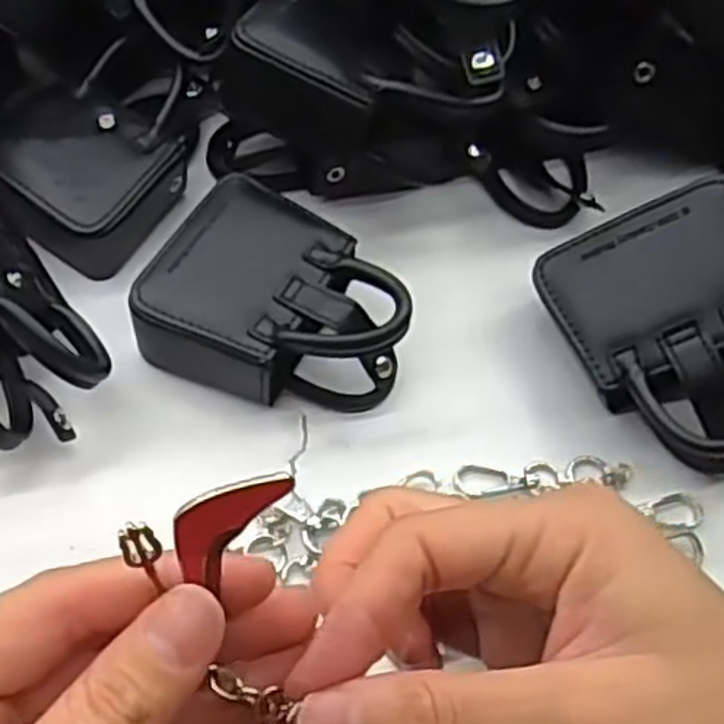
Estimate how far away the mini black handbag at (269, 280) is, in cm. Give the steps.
Edges: (153, 256), (394, 383)
True size ≈ 10.4 cm
Size in pixels = √((394 − 153)² + (383 − 256)²) = 272 px
Focal length ≈ 890 px
Depth = focal length × true size ÷ size in pixels = 890 × 10.4 ÷ 272 = 34.0 cm
